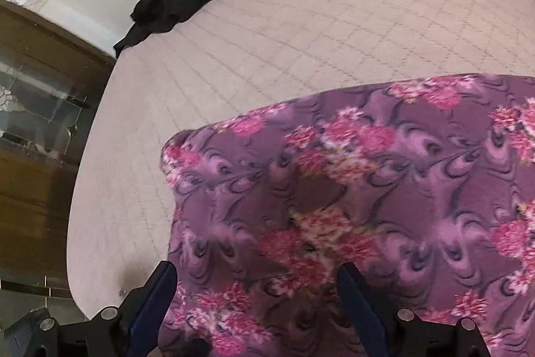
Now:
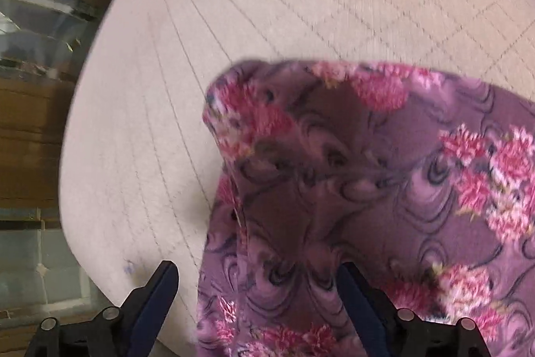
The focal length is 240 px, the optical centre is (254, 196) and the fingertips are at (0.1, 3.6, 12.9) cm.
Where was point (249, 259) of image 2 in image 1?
[186, 245]
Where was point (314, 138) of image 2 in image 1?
[212, 162]
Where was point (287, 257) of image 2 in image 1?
[202, 235]
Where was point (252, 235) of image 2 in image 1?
[185, 228]
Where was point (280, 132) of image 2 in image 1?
[194, 164]
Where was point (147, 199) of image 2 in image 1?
[135, 236]
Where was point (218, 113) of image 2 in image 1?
[166, 162]
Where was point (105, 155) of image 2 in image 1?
[105, 214]
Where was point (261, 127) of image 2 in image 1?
[184, 164]
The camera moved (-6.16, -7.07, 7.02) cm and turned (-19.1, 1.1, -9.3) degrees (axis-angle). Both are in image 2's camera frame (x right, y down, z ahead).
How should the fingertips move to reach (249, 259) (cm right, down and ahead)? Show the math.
Match in image 1: (186, 245)
Lens distortion: small
With the camera's turn undone = (186, 245) rotated by (19.1, -1.1, 9.3) degrees = (181, 152)
Shift in y = 152 - 259 = -107 px
Pixels from centre = 152 - 196 = -44 px
Depth = (focal length * move down - pixels from centre * move ahead) / shift = (240 * (-7.07) - (-44) * 7.02) / (-107) = (-1696.8 - (-308.88)) / (-107) = -1387.92 / (-107) = 13.0 cm
Right of the camera = (x - centre x) * depth / focal length = (249 - 254) * 13.0 / 240 = -0.3 cm
Down from the camera = (y - centre y) * depth / focal length = (259 - 196) * 13.0 / 240 = 3.4 cm
Offset = (right, down, depth) - fingertips = (-0.3, 3.4, 13.0) - (0.1, 3.6, 12.9) = (-0.4, -0.2, 0.1) cm
If I closed now, would that point be between the fingertips? yes
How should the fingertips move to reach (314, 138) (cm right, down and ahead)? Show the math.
Match in image 1: (212, 162)
Lens distortion: small
With the camera's turn undone = (212, 162) rotated by (19.1, -1.1, 9.3) degrees = (216, 65)
Shift in x = 216 - 314 = -98 px
Pixels from centre = 216 - 254 = -38 px
Depth = (focal length * move right - pixels from centre * move ahead) / shift = (240 * (-6.16) - (-38) * 7.02) / (-98) = (-1478.4 - (-266.76)) / (-98) = -1211.64 / (-98) = 12.4 cm
Right of the camera ≈ 3.2 cm
Down from the camera ≈ -3.1 cm
Offset = (right, down, depth) - fingertips = (3.2, -3.1, 12.4) - (0.1, 3.6, 12.9) = (3.1, -6.7, -0.5) cm
If I closed now, would that point be between the fingertips? no
